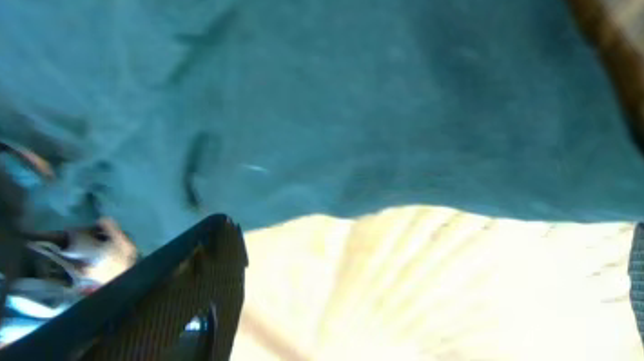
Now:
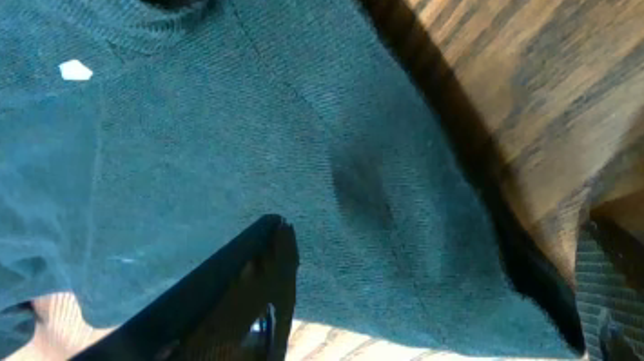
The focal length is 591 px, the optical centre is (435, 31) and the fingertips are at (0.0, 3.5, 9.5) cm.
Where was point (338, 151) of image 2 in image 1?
[462, 35]
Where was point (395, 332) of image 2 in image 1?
[516, 201]
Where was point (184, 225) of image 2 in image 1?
[308, 130]
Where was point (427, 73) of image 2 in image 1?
out of view
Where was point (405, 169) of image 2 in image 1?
[527, 44]
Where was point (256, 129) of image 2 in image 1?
[385, 23]
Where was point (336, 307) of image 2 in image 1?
[458, 184]
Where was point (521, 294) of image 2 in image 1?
[637, 151]
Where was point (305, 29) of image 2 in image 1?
out of view
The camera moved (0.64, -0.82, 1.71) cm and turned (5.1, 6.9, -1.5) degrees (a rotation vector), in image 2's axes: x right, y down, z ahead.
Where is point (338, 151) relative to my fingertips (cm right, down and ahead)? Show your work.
Match in image 1: (462, 35)
Lens distortion: small
Without the rotation = (462, 35) rotated by (-5.1, -6.9, 1.5) degrees = (390, 88)
Disparity in y = 88 − 151 = -63 px
Pixels from centre = 88 − 31 = 57 px
Depth = (focal length × move down − pixels from centre × move ahead) ÷ disparity = (591 × (-0.82) − 57 × 1.71) ÷ (-63) = (-484.62 − 97.47) ÷ (-63) = -582.09 ÷ (-63) = 9.2 cm
Right of the camera = (x − centre x) × depth ÷ focal length = (338 − 435) × 9.2 ÷ 591 = -1.5 cm
Down from the camera = (y − centre y) × depth ÷ focal length = (151 − 31) × 9.2 ÷ 591 = 1.9 cm
Offset = (right, down, depth) − fingertips = (-1.5, 1.9, 9.2) − (0.0, 3.5, 9.5) = (-1.5, -1.6, -0.3) cm
Would the fingertips close on that exact spot? maybe
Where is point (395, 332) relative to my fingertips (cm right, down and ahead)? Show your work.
Match in image 1: (516, 201)
Lens distortion: small
Without the rotation = (516, 201) rotated by (-5.1, -6.9, 1.5) degrees = (440, 259)
Disparity in y = 259 − 332 = -73 px
Pixels from centre = 259 − 31 = 228 px
Depth = (focal length × move down − pixels from centre × move ahead) ÷ disparity = (591 × (-0.82) − 228 × 1.71) ÷ (-73) = (-484.62 − 389.88) ÷ (-73) = -874.5 ÷ (-73) = 12.0 cm
Right of the camera = (x − centre x) × depth ÷ focal length = (395 − 435) × 12.0 ÷ 591 = -0.8 cm
Down from the camera = (y − centre y) × depth ÷ focal length = (332 − 31) × 12.0 ÷ 591 = 6.1 cm
Offset = (right, down, depth) − fingertips = (-0.8, 6.1, 12.0) − (0.0, 3.5, 9.5) = (-0.8, 2.6, 2.5) cm
Would the fingertips close on that exact spot? no
